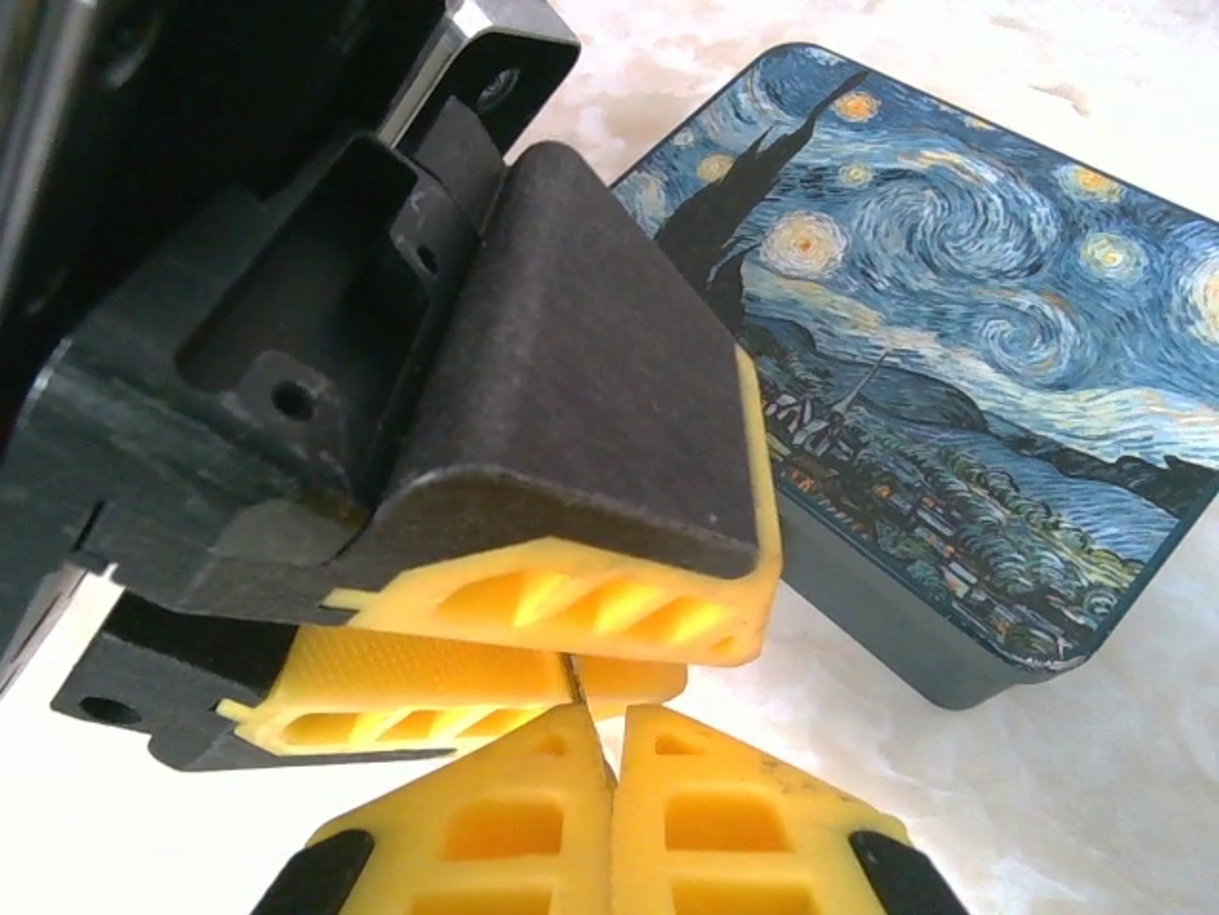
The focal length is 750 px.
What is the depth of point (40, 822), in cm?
24.8
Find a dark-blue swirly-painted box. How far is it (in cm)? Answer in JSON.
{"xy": [972, 365], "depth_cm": 18.3}
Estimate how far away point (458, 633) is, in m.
0.071
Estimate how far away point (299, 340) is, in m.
0.060
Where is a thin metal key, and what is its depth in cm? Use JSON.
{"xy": [574, 675], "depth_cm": 9.9}
